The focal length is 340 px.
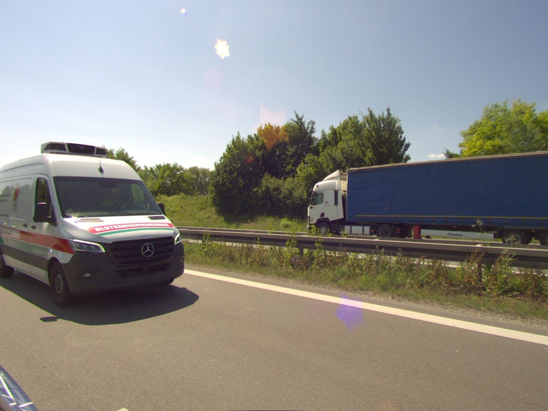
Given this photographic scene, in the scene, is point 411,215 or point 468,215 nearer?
point 468,215

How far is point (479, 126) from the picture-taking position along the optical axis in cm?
3220

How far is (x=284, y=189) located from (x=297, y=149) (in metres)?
8.77

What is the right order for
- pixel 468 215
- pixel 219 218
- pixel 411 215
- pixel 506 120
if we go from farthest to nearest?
pixel 219 218
pixel 506 120
pixel 411 215
pixel 468 215

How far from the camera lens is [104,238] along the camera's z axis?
24.8 ft

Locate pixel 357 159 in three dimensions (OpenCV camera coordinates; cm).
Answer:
(777, -421, 3184)

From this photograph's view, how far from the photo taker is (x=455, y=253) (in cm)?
619

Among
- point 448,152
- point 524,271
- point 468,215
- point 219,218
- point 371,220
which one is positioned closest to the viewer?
point 524,271

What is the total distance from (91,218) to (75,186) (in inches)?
50.1

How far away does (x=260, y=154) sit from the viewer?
45556mm

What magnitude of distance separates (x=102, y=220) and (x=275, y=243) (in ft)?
13.8

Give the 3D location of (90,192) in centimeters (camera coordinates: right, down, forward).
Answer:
(-471, -32, 872)

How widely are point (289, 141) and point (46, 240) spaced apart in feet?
130

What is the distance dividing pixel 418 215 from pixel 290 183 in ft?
75.8

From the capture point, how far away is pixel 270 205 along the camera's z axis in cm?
3933

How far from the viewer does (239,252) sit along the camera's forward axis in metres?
9.97

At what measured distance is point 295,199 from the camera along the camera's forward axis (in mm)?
36556

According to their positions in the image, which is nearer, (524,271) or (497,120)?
(524,271)

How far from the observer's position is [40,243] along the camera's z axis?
6746 mm

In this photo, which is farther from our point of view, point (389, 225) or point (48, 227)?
point (389, 225)

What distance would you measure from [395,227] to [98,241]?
14714 millimetres

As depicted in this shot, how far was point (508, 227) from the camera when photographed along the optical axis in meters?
15.1

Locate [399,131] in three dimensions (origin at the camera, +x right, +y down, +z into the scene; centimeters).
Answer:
(1174, -676, 3209)
